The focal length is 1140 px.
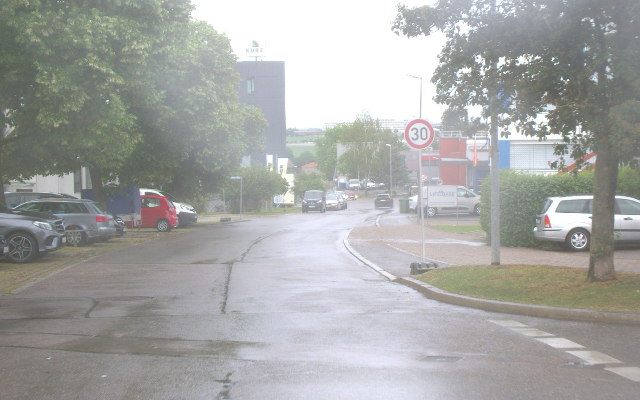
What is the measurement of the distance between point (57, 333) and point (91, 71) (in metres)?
14.8

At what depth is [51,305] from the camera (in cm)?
1592

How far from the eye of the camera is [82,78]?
26.5 meters

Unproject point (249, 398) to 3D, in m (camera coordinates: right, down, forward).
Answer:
(-0.49, 1.44, 8.20)

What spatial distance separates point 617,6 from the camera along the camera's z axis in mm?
14405

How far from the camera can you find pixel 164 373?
933cm

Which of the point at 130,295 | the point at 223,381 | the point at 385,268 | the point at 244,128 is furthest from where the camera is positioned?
the point at 244,128

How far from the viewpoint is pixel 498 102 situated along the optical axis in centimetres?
1765

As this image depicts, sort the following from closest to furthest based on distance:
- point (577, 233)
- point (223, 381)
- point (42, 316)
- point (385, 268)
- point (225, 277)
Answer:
point (223, 381), point (42, 316), point (225, 277), point (385, 268), point (577, 233)

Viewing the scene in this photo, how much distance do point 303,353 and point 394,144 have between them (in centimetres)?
1183

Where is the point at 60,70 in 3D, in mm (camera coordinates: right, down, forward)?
(-5990, -2899, 26584)

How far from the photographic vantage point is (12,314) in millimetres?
14931

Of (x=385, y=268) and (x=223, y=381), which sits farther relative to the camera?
(x=385, y=268)

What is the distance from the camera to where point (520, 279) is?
18.0m

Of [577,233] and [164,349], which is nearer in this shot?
[164,349]

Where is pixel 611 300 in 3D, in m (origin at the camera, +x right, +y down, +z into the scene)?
(3.73, 1.32, 14.50)

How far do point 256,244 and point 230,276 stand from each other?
1421cm

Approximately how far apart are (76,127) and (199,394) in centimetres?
1968

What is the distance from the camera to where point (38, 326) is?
13179mm

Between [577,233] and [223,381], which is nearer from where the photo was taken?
[223,381]

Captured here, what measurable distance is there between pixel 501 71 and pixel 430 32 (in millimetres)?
1630

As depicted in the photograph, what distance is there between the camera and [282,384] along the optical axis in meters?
8.66

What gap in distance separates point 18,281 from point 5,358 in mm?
11491
